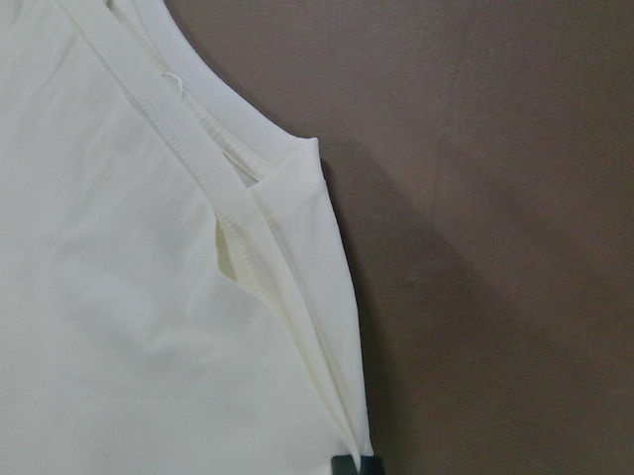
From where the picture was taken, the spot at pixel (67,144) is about 26.5 cm away.
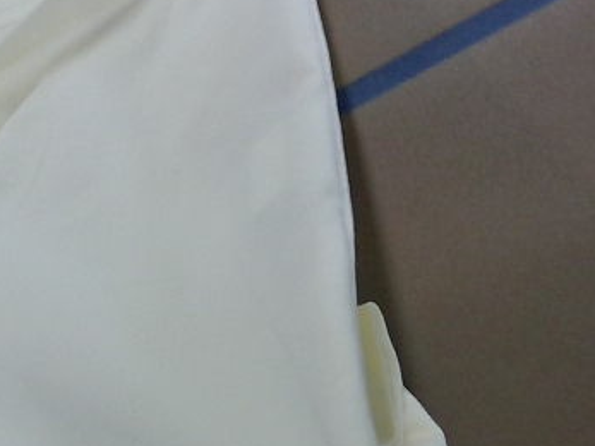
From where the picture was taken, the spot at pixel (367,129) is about 28.4 cm away.
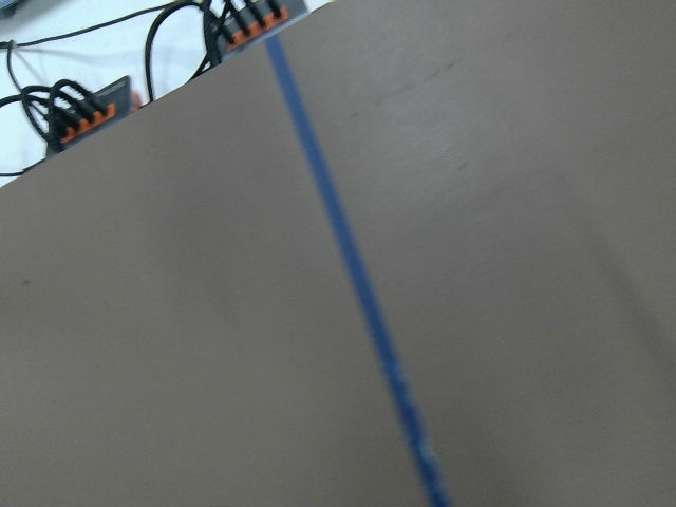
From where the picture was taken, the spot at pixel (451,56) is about 28.1 cm away.
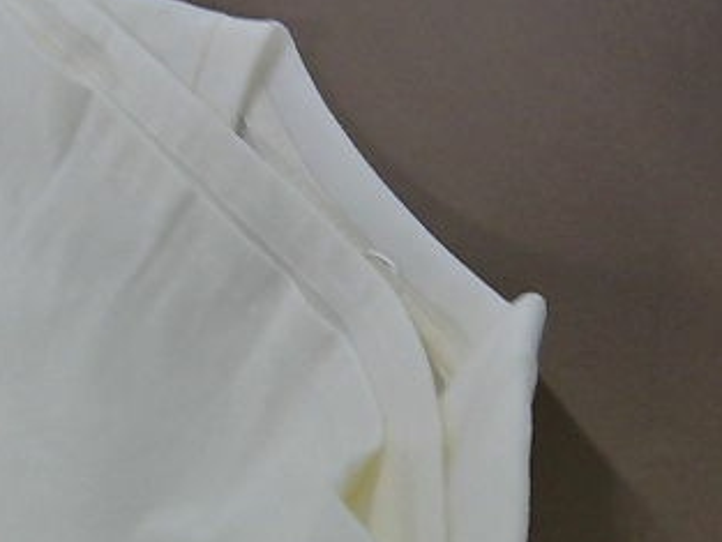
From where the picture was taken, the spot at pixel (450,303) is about 32.8 cm away.
